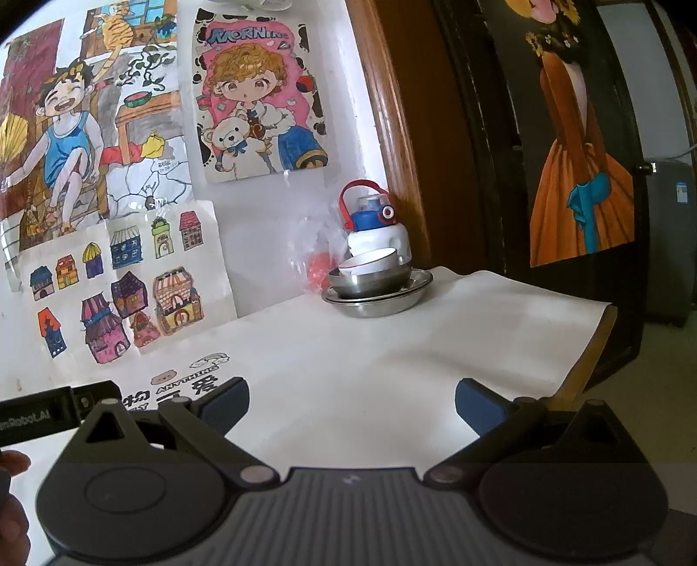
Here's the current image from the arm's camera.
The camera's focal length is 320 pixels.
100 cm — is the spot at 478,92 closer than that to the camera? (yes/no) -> yes
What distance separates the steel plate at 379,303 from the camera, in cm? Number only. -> 41.5
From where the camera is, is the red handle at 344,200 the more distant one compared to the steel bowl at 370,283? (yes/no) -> yes
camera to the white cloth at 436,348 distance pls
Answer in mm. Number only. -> 321
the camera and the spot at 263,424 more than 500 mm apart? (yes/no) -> no
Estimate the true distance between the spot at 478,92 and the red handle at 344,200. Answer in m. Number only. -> 0.445
